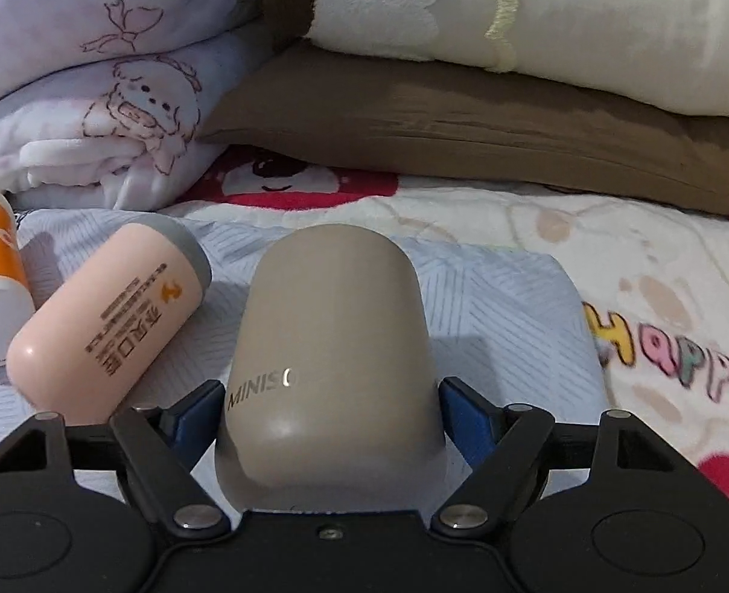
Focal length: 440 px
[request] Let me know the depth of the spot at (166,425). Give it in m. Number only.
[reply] 0.096
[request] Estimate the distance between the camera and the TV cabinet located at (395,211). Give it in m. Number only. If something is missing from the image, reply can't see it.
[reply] can't see it
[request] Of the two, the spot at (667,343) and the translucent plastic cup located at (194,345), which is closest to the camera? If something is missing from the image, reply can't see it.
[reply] can't see it
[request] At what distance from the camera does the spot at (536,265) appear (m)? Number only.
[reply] 0.268
